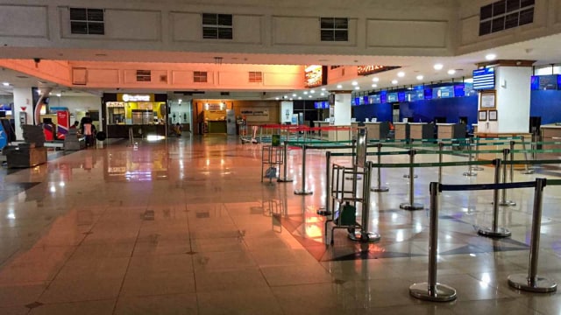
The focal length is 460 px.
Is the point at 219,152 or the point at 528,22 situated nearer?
the point at 528,22

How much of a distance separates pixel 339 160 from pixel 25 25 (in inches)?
416

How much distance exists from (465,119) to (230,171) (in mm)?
16622

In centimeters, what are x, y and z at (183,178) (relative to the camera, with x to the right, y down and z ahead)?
(-250, 55, 1191)

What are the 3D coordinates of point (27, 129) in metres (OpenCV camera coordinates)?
(-8.25, -0.90, 15.07)

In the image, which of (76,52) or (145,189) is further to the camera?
(76,52)

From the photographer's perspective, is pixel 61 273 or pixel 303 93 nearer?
pixel 61 273

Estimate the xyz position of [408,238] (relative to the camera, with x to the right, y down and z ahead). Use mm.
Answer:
(1704, 1083, 6172)

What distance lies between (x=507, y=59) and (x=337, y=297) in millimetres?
12762

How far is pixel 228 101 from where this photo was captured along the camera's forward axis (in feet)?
148

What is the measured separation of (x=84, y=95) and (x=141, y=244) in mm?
42576

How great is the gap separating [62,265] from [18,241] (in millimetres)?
1361

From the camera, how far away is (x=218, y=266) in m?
4.98

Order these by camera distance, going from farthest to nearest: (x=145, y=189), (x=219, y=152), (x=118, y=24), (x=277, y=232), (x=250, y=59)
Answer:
1. (x=219, y=152)
2. (x=250, y=59)
3. (x=118, y=24)
4. (x=145, y=189)
5. (x=277, y=232)

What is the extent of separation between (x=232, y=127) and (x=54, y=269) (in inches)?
1461

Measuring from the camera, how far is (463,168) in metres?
14.5

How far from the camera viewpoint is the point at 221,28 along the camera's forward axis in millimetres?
13070

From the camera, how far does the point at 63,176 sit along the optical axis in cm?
1246

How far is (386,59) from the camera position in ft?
48.5

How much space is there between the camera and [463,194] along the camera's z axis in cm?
957

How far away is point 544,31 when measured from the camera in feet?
34.2

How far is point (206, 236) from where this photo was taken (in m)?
6.20

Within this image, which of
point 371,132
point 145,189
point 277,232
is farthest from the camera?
point 371,132
